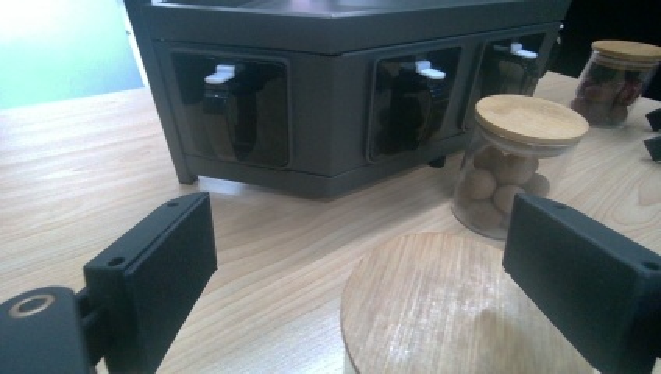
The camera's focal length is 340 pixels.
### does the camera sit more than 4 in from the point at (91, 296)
No

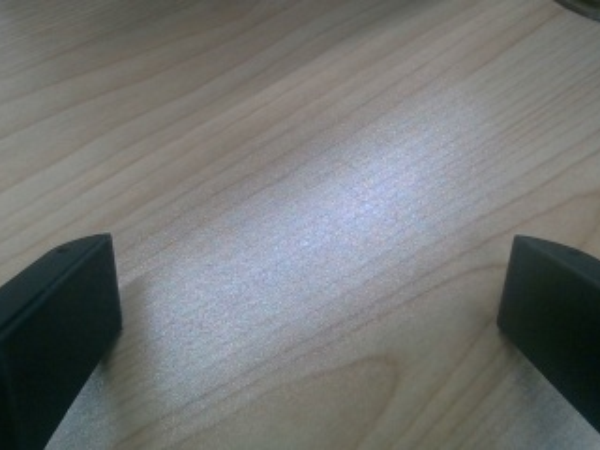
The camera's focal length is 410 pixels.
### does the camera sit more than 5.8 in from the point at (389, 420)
No

